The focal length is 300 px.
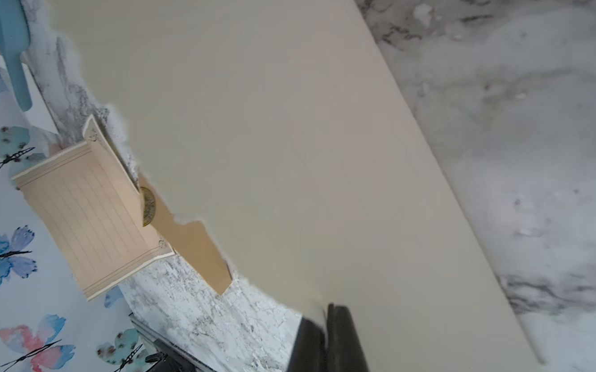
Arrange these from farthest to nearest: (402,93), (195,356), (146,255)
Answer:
(195,356), (146,255), (402,93)

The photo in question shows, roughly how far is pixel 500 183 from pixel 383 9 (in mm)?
73

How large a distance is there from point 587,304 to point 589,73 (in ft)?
0.248

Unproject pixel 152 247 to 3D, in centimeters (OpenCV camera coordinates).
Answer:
(-20.0, 7.7, 44.0)

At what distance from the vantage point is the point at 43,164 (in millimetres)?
422

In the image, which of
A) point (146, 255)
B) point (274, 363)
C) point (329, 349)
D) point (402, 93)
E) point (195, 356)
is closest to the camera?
point (329, 349)

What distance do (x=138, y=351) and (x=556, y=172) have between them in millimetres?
1046

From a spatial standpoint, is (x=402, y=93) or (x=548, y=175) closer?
(x=548, y=175)

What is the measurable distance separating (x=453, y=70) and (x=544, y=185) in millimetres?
47

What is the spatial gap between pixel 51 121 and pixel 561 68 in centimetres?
67.9

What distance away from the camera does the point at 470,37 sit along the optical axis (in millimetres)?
91

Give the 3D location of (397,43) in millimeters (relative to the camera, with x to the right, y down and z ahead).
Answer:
(38, -50, 106)

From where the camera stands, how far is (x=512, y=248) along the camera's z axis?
11.1 cm

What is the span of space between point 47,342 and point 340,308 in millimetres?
962

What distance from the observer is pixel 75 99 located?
396 millimetres

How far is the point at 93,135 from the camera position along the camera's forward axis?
0.384 metres

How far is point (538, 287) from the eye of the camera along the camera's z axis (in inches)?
4.38

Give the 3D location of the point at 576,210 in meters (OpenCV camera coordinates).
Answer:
(0.091, 0.007, 0.092)

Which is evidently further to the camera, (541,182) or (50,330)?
(50,330)

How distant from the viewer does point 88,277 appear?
1.470 feet

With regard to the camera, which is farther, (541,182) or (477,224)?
(477,224)

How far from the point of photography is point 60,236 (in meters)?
0.441

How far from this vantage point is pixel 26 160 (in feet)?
2.535
